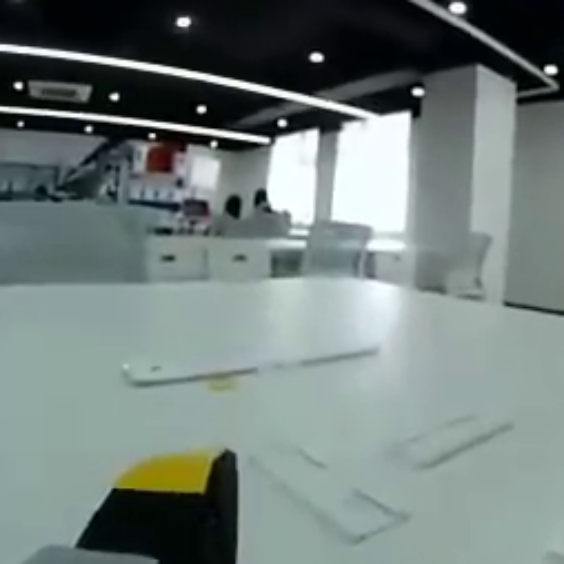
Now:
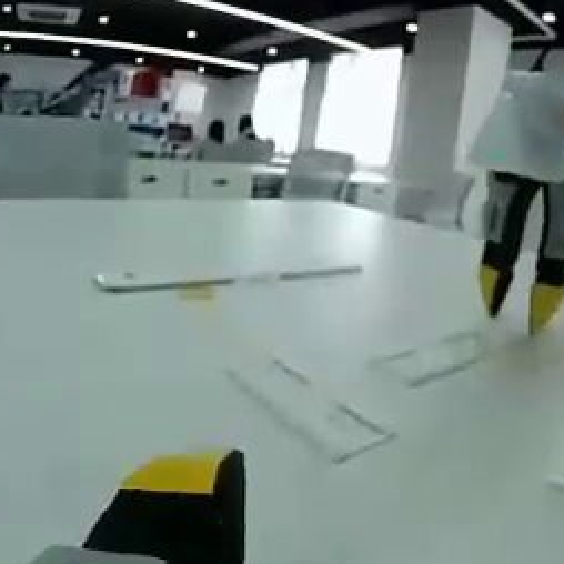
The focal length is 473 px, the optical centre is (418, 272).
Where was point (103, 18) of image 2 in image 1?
[113, 95]
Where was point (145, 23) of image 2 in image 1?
[155, 99]
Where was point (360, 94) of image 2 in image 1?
[372, 160]
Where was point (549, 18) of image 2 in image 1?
[551, 71]
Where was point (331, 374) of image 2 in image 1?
[349, 458]
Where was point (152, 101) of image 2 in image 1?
[167, 176]
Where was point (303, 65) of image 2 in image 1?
[313, 135]
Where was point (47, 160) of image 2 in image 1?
[67, 244]
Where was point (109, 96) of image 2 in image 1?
[124, 173]
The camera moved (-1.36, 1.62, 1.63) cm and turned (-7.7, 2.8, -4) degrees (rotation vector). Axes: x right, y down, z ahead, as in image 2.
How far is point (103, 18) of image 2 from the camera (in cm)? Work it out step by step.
In image 1: (113, 95)
Lens distortion: too large to triangulate
Depth ≈ 434.9 cm
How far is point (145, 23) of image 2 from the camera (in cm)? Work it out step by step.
In image 1: (155, 99)
Lens distortion: too large to triangulate
Depth ≈ 476.2 cm
